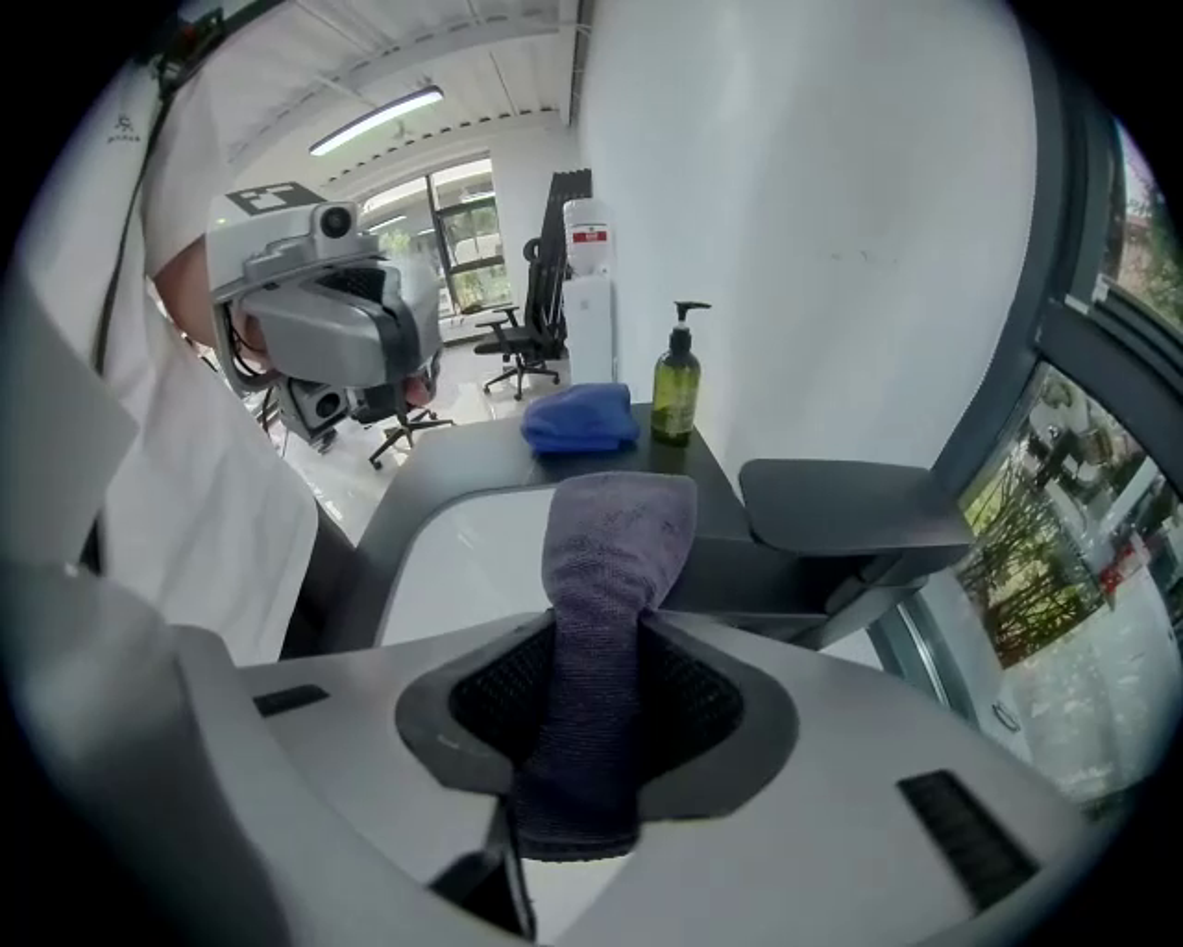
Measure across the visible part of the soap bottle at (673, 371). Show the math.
Actual span ≈ 5.8 cm
Edges: (654, 369), (700, 375)
Span in the image = √((700 - 654)² + (375 - 369)²) = 46 px
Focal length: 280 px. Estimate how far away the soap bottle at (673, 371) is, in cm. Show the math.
Distance = focal length · actual span / span in the image = 280 · 5.8 / 46 = 35.3 cm
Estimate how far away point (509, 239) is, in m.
2.65
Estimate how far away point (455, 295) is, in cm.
366.0
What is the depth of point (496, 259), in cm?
334.9
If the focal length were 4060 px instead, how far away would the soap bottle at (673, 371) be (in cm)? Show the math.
Distance = focal length · actual span / span in the image = 4060 · 5.8 / 46 = 511.9 cm
